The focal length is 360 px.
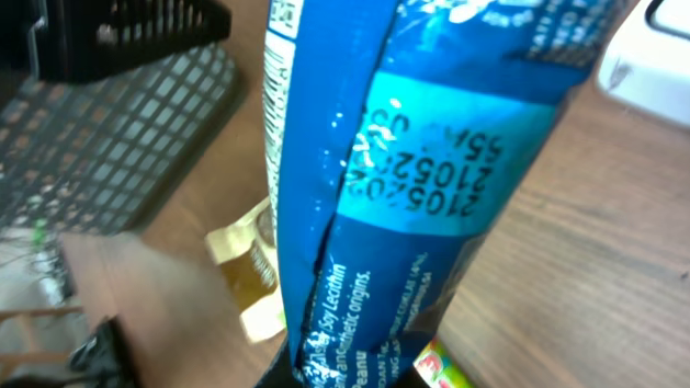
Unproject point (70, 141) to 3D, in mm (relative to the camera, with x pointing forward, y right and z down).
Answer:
(424, -333, -63)

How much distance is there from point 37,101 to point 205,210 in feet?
0.765

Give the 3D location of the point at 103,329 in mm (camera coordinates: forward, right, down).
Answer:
(523, -361, 203)

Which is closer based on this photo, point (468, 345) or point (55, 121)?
point (468, 345)

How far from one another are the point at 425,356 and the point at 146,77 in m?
0.449

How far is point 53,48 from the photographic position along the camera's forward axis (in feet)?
0.428

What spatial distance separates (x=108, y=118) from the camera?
439 mm

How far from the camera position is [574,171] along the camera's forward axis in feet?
1.031

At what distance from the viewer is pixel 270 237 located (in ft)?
1.388

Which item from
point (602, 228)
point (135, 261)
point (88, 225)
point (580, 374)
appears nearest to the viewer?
point (580, 374)

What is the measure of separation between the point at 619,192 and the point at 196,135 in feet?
1.729

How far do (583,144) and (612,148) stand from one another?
22mm

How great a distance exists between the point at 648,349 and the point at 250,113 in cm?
53.0

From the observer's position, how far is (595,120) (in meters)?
0.320

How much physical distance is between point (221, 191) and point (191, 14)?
1.264 feet

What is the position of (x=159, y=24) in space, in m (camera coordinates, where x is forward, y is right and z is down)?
(0.159, -0.084, -0.077)

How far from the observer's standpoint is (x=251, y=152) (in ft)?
1.722

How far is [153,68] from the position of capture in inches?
17.41

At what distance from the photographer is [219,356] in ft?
1.409

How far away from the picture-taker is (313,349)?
6.8 cm

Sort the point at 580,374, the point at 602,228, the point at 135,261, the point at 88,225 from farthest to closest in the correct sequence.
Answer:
the point at 135,261 > the point at 88,225 > the point at 602,228 > the point at 580,374

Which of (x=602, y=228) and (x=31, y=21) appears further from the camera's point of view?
(x=602, y=228)

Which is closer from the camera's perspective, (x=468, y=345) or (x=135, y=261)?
(x=468, y=345)
